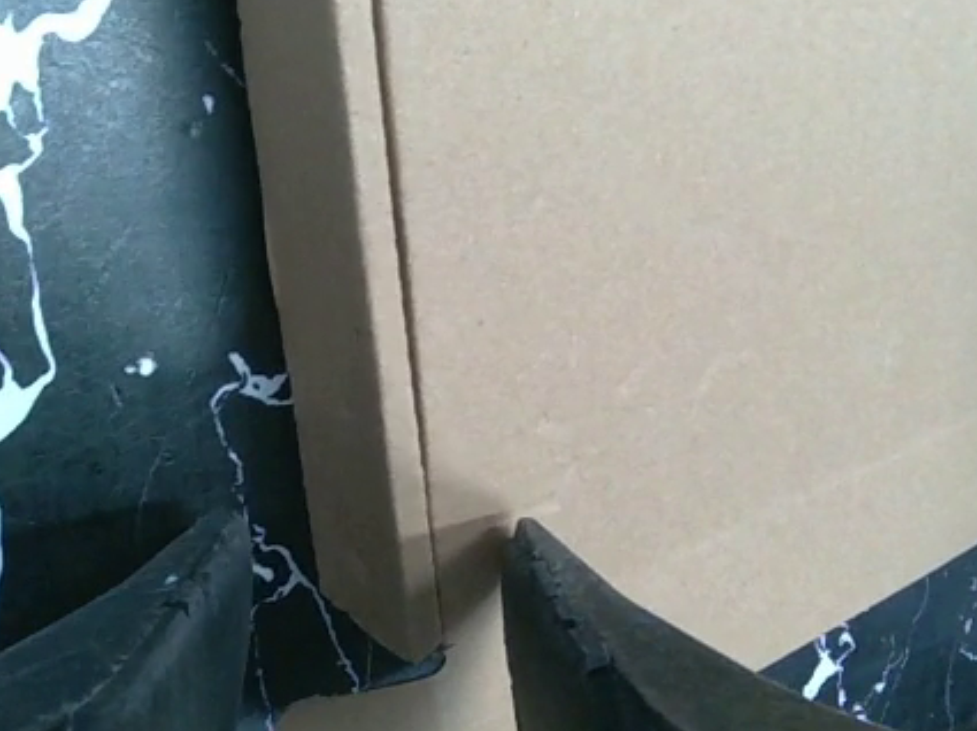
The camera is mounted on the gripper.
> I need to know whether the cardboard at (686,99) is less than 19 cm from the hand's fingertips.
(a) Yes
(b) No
a
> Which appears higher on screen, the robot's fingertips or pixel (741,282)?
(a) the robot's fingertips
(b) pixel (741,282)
b
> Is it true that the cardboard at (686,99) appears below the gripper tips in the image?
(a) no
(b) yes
a
